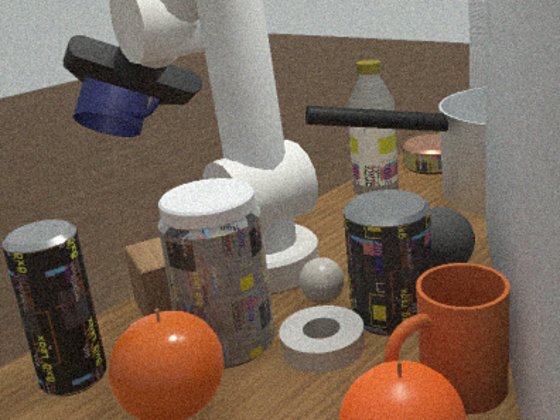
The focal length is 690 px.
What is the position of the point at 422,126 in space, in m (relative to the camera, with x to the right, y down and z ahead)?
(0.167, -0.098, 0.793)

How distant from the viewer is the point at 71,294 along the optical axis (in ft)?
1.788

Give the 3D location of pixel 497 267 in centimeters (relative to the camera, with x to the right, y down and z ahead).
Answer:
(20.2, 5.5, 62.8)

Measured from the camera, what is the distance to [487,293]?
51.2 cm

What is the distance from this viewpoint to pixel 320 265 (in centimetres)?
64.0

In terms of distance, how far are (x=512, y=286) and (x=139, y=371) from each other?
0.899 ft

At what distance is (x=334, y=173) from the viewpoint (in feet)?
9.491

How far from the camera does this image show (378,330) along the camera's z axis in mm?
591

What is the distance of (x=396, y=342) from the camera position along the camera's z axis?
0.470 m

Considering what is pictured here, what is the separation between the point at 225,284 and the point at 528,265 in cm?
23.8

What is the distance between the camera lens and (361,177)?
0.884m

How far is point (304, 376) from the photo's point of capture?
0.557 metres

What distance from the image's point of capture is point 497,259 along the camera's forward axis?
625 millimetres

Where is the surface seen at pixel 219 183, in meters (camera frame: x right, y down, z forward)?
(-0.050, -0.023, 0.581)

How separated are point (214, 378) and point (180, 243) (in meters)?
0.103
